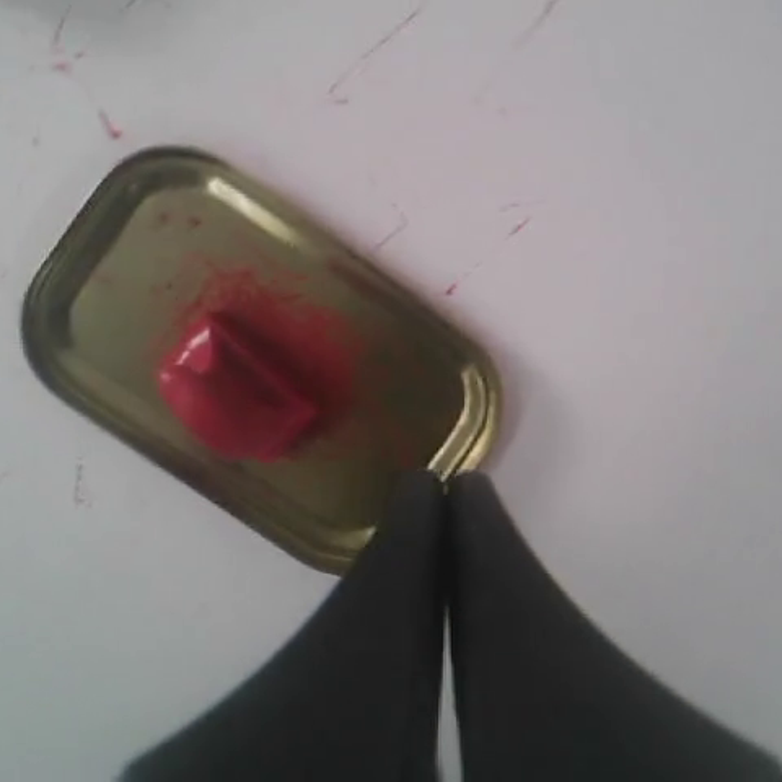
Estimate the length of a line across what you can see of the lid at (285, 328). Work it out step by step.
Physical size ≈ 8.8 cm
Edges: (181, 480), (345, 243)
Size in pixels = √((345 - 181)² + (480 - 243)²) = 288 px
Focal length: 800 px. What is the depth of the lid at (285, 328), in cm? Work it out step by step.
Distance = focal length · physical size / size in pixels = 800 · 8.8 / 288 = 24.4 cm
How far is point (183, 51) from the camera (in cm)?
23.9
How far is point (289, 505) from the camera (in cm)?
24.6
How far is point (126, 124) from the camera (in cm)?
24.0
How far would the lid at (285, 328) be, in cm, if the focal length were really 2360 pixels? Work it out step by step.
Distance = focal length · physical size / size in pixels = 2360 · 8.8 / 288 = 72.1 cm
